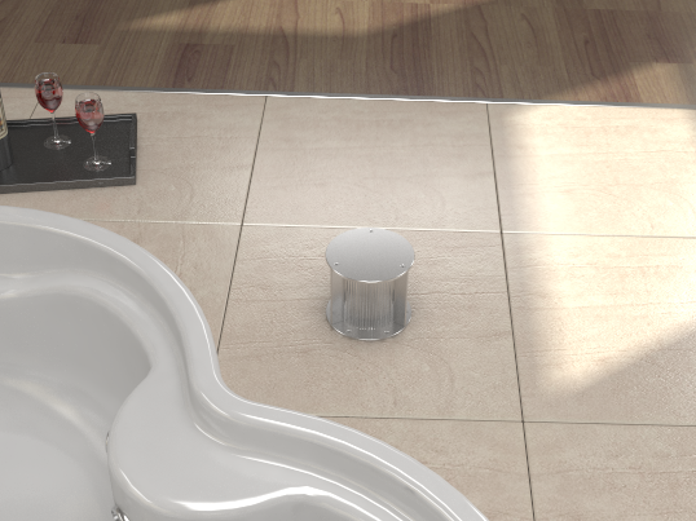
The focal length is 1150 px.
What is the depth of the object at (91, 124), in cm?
228.9
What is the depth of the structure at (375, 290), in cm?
196.8
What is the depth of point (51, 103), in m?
2.321
